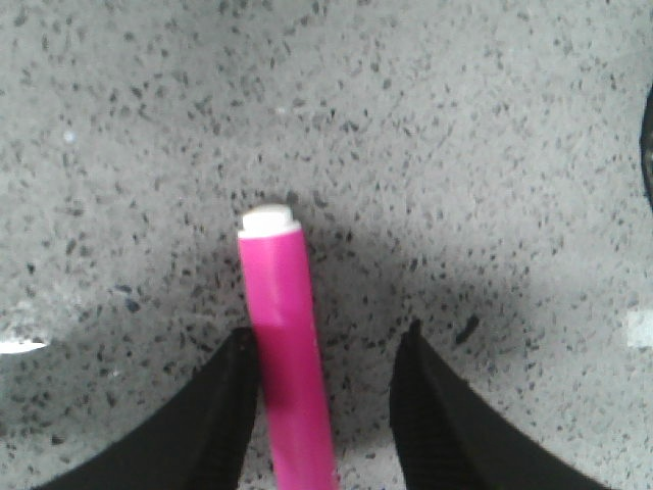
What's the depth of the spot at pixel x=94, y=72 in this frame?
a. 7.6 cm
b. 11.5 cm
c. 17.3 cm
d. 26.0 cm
b
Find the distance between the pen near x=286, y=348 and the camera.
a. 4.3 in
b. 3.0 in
a
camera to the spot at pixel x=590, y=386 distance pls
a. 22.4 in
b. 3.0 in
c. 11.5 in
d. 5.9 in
d
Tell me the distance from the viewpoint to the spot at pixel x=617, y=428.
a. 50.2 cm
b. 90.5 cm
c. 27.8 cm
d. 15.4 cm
d
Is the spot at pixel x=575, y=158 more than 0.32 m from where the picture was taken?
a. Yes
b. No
b
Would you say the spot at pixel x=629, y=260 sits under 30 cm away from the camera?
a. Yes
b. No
a
